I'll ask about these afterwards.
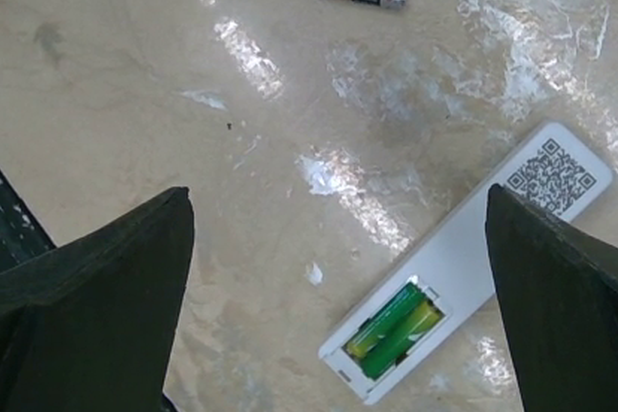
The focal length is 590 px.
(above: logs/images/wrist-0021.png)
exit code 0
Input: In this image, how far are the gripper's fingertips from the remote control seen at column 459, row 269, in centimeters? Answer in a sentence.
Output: The gap between the jaw tips and the remote control seen at column 459, row 269 is about 12.0 centimetres.
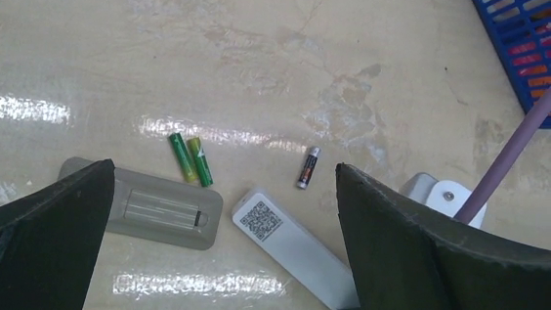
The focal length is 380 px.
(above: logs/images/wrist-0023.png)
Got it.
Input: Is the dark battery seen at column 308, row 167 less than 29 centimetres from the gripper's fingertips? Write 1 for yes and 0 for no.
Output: 1
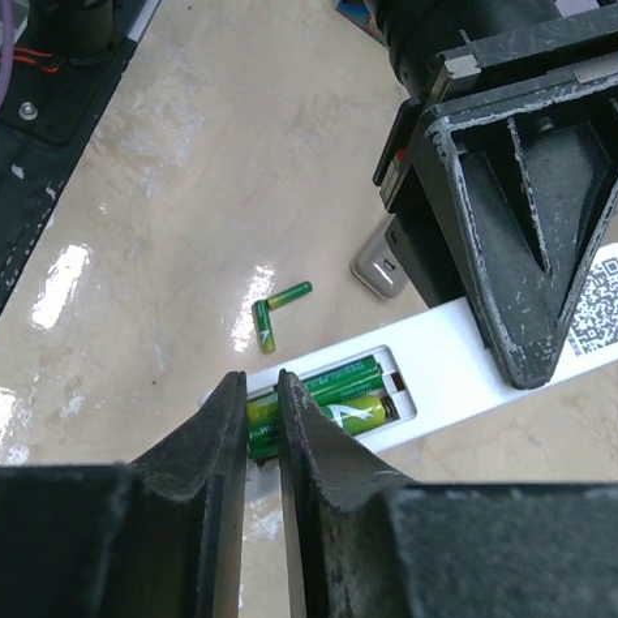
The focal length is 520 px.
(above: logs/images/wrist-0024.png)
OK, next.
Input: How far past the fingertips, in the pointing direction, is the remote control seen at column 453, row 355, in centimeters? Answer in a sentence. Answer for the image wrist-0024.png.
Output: Along the gripper's pointing direction, the remote control seen at column 453, row 355 lies ahead of the fingertips by 0.9 centimetres.
